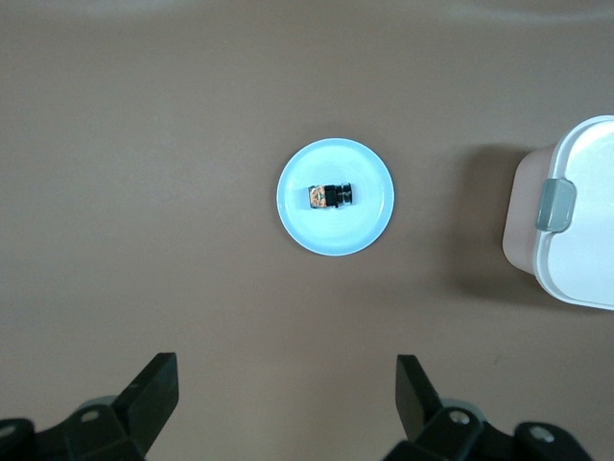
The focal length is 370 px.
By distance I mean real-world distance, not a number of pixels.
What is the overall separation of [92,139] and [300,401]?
0.559m

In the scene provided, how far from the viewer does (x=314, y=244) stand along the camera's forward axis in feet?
1.991

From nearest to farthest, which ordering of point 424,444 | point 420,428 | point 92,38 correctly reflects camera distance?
point 424,444 < point 420,428 < point 92,38

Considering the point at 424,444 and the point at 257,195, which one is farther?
the point at 257,195

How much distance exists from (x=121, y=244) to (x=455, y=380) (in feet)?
2.010

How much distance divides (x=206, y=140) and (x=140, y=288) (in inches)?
10.65

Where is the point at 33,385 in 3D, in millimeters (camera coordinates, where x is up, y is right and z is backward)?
(-261, -479, -637)

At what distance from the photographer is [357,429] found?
0.646 metres

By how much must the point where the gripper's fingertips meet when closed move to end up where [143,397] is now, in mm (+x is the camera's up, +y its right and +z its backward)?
(9, -44, 44)

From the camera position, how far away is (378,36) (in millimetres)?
587

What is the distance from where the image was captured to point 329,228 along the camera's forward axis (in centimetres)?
60.9

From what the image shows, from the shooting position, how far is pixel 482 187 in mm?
609

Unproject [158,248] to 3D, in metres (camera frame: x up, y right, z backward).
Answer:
(-0.023, -0.252, -0.616)

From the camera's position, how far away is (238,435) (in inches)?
25.48

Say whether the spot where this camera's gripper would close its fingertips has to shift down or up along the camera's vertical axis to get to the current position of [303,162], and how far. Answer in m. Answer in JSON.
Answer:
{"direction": "up", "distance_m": 0.177}

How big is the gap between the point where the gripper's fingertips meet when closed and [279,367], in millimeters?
501

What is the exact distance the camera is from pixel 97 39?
23.06 inches

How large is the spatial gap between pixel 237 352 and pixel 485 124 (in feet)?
1.837

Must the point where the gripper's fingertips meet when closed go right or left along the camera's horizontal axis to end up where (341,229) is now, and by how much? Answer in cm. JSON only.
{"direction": "right", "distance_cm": 6.1}

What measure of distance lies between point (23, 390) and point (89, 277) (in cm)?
23.4

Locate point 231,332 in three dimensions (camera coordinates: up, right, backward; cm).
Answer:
(-16.6, -13.3, -63.0)

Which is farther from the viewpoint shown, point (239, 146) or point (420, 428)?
point (239, 146)

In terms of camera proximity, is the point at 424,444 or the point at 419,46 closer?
the point at 424,444

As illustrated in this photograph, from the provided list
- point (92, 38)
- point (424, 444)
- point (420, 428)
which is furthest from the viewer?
point (92, 38)

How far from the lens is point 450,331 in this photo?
63.1 centimetres

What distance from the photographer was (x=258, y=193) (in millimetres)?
609

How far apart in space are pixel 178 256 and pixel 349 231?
0.286 metres
